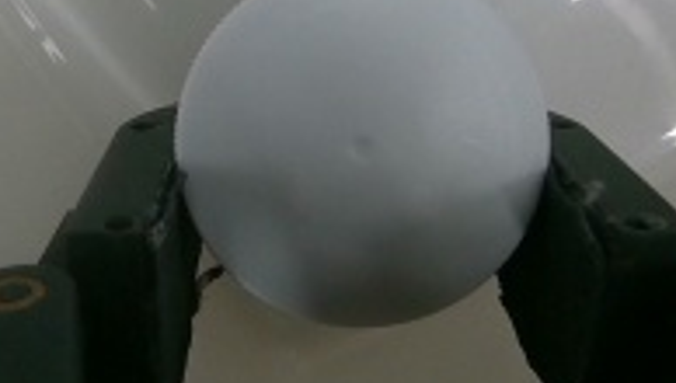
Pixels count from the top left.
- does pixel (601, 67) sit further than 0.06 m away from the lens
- Yep
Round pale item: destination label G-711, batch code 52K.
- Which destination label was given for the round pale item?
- G-711
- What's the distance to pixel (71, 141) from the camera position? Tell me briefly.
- Looks like 0.144 m.
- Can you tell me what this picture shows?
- A round, pale grey-white object sits between two dark gripper fingers, with a shiny, light-coloured surface behind it.
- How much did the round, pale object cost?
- Can't tell from the photo.
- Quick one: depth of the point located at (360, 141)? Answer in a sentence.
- The point located at (360, 141) sits about 0.083 m away.
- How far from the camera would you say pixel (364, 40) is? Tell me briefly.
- 0.082 m.
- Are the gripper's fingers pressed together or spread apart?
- Spread apart.
